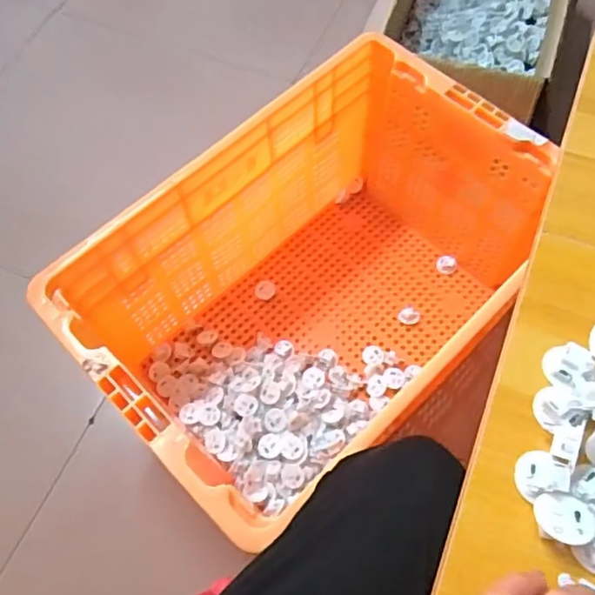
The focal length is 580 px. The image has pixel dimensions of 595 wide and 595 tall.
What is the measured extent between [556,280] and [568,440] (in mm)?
127

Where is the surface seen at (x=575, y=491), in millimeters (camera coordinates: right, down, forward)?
(165, 116, 343)

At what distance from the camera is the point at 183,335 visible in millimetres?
940

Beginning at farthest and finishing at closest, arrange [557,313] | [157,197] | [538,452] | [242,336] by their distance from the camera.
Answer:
1. [242,336]
2. [157,197]
3. [557,313]
4. [538,452]

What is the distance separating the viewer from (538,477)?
1.139 ft

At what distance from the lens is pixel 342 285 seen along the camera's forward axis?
3.207ft

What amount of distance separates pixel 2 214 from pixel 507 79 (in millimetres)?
1294

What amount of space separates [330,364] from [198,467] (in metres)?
0.263

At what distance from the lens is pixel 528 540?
34.0 cm

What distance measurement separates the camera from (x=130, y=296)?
0.801m

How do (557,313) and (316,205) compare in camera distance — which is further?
(316,205)

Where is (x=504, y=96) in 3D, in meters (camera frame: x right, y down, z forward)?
(0.343, -0.333, 0.956)

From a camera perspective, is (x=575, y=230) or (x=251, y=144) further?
(x=251, y=144)

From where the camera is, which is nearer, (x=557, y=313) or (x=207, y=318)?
(x=557, y=313)

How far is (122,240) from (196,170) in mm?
129

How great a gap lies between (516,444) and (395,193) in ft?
2.235

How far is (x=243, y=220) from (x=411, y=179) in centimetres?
28.1

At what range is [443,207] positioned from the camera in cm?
91.7

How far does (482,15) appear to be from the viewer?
47.54 inches

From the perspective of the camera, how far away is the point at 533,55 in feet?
3.823

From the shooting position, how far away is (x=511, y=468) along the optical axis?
0.355 meters

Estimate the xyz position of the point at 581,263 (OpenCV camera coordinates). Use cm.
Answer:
(21.0, -2.5, 42.7)

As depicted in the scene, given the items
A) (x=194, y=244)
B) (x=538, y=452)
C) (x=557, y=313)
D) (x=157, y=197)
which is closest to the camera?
(x=538, y=452)
